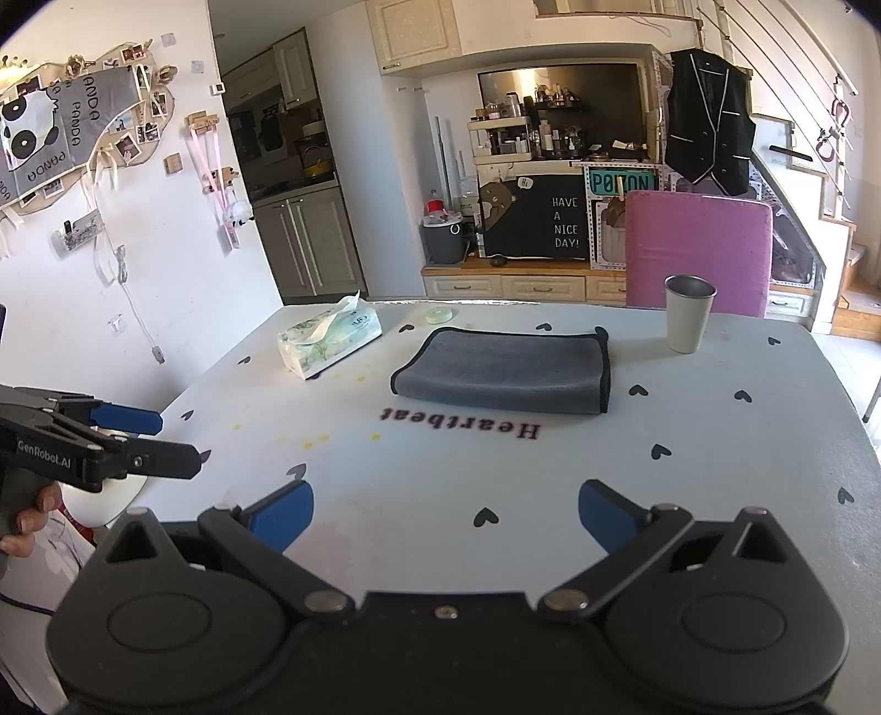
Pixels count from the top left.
<question>If the photo were flipped vertically, which side would the cup be on, right or left?</question>
<answer>Right.</answer>
<question>If the image is cropped to the columns between its right edge and the cup's center, is the tissue pack's center inside the crop?</question>
<answer>No.</answer>
